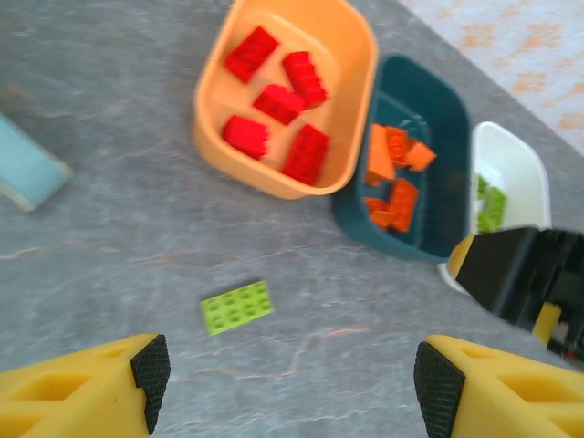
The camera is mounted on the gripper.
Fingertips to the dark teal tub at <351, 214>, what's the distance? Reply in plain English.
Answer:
The dark teal tub at <351, 214> sits 28.9 cm from the gripper's fingertips.
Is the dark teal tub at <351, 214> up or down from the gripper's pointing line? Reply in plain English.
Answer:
In the tool frame, pointing straight at the dark teal tub at <351, 214> requires the gripper to move down.
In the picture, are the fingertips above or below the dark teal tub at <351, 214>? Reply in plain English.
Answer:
The fingertips appear below the dark teal tub at <351, 214> in the picture.
